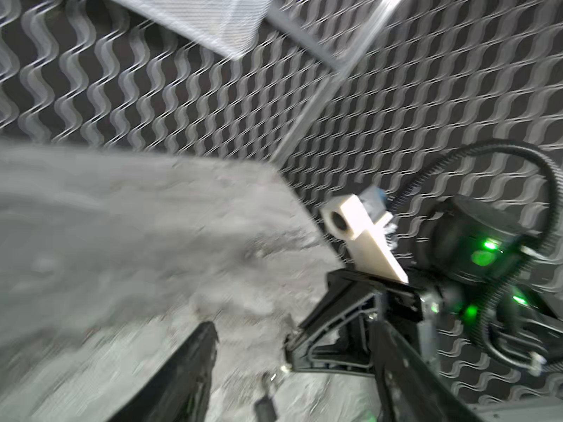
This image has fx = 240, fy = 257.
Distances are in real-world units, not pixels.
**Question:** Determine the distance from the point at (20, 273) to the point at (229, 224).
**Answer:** approximately 0.335 meters

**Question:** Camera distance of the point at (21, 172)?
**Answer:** approximately 0.395 meters

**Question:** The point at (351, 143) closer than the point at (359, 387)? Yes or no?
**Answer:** no

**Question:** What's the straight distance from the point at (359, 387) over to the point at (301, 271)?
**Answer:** approximately 0.259 meters

